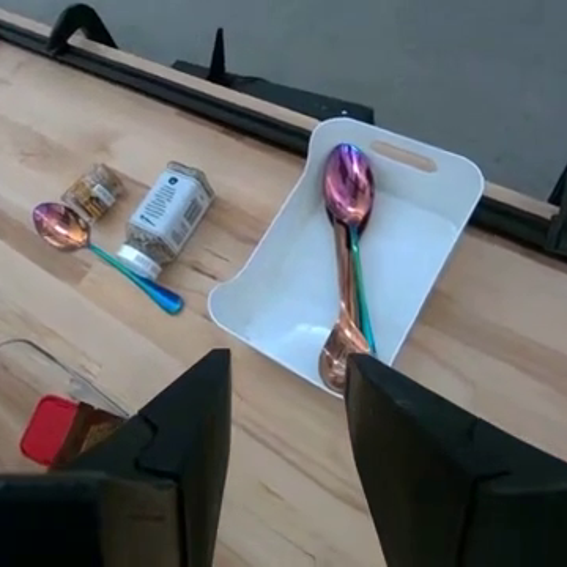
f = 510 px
Q: I'm aiming for the spice jar at 164,221: left or right from here?
A: Left.
Q: What's the distance from my viewpoint to the spice jar at 164,221?
A: 46.5 centimetres.
Q: Tell me the gap between the fingertips and the white tray at 271,306.
A: 33.9 centimetres.
